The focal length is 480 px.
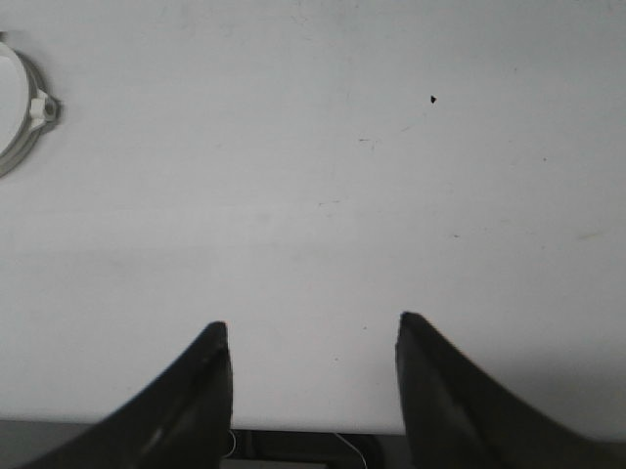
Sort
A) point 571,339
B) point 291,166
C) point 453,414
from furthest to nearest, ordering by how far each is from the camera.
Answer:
1. point 291,166
2. point 571,339
3. point 453,414

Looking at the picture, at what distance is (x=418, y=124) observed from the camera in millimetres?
345

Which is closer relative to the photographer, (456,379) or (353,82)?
(456,379)

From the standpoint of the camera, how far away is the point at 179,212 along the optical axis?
0.355 metres

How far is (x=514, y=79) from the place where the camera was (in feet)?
1.123

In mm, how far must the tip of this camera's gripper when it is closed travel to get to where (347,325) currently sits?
208

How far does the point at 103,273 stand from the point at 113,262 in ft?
0.035

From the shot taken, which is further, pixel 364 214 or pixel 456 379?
pixel 364 214

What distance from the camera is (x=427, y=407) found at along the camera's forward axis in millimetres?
88

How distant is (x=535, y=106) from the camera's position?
33.6cm

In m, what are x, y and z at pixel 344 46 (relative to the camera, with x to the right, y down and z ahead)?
(0.026, -0.134, 0.367)

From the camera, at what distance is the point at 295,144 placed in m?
0.355

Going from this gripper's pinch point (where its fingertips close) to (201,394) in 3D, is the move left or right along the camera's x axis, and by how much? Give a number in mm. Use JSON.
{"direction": "left", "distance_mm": 22}

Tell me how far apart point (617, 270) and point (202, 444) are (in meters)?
0.307

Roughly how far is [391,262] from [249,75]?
0.180 meters

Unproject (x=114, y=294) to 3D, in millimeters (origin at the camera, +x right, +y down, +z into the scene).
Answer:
(-139, 51, 346)

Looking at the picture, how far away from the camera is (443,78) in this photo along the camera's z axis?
0.349 metres

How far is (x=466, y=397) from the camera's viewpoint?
7.7 cm

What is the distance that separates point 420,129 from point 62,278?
11.05 inches

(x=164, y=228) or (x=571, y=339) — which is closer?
(x=571, y=339)

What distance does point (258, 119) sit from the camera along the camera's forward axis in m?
0.364

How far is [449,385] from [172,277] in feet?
0.952

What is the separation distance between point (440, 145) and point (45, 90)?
31.5 cm

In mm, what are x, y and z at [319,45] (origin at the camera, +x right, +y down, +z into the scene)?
(7, -136, 370)

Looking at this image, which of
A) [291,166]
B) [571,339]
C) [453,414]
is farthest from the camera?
[291,166]

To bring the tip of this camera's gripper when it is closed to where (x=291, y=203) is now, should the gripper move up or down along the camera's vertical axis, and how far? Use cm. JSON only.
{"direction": "up", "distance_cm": 4.6}

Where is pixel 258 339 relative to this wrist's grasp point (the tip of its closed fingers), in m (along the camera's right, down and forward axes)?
(-0.038, 0.047, 0.209)
